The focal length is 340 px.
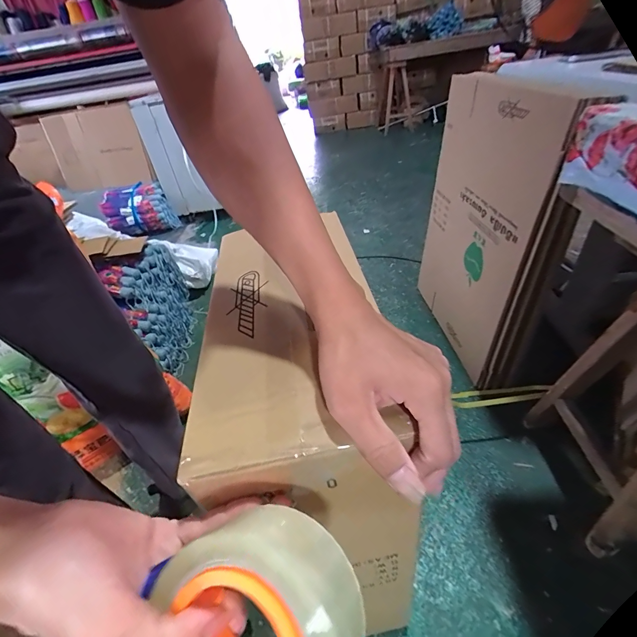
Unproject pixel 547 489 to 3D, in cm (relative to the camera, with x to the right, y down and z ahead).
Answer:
(52.7, 39.4, 79.2)

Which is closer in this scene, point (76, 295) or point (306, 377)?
point (306, 377)

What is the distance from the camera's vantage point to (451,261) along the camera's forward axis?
1.131m

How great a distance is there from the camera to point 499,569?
691mm

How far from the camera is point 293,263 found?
268 millimetres

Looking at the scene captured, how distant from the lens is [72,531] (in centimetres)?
18.6

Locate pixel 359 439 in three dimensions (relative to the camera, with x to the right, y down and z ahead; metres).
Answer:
(0.027, 0.078, 0.221)

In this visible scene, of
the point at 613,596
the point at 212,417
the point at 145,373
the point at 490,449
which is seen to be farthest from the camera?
the point at 490,449

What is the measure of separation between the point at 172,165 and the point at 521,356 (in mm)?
2088

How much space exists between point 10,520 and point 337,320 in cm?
21.6

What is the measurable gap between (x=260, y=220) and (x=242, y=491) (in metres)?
0.203

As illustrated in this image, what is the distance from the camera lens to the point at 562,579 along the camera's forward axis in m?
0.659

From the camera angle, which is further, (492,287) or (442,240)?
(442,240)

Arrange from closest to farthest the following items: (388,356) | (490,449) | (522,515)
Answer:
(388,356) < (522,515) < (490,449)

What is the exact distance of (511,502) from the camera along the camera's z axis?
0.778m

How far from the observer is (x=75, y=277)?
18.32 inches

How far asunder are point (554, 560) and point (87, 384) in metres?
0.909

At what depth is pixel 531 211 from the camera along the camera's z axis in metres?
0.684

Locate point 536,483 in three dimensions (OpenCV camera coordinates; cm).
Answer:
(50.9, 38.6, 80.4)

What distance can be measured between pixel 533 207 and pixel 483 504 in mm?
654

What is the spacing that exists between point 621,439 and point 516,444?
0.207 m

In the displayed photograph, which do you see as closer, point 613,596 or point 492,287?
point 613,596

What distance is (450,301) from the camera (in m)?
1.187
